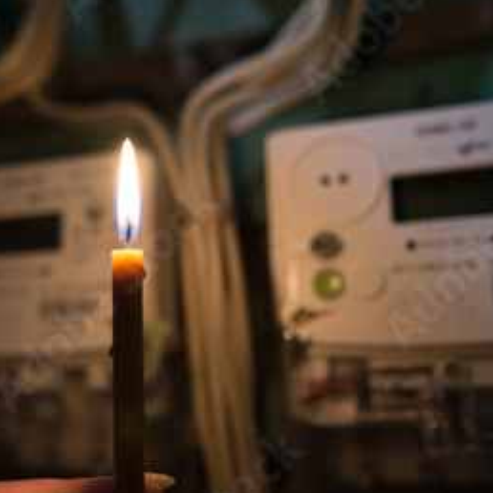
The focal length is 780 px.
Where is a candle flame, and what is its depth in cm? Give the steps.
Location: (128, 197)
Edges: (127, 138), (127, 245)
Size in the image = 245 - 138 = 107 px
True size ≈ 2.8 cm
Distance from the camera = focal length × true size / size in the image = 780 × 2.8 / 107 = 20.4 cm
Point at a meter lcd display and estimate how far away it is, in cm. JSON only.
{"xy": [451, 193], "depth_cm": 35.5}
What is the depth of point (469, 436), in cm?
33.3
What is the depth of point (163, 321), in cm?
37.8
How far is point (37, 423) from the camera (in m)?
0.401
